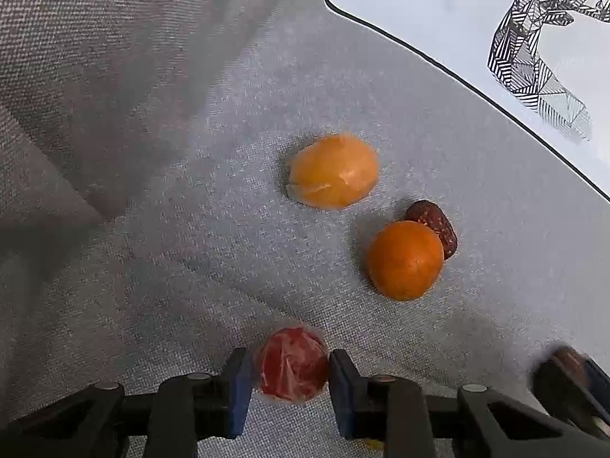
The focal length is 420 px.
Jaw opening for the small yellow fruit located at <334, 171>?
1. 0.080 m
2. 0.041 m
2
Which sits further from the lens, the red fruit located at <294, 367> or the small yellow fruit located at <334, 171>?
1. the red fruit
2. the small yellow fruit
2
Please estimate how far the small yellow fruit located at <334, 171> lies from the red fruit located at <294, 367>.
1. 0.048 m
2. 0.324 m
3. 0.171 m
4. 0.090 m
4
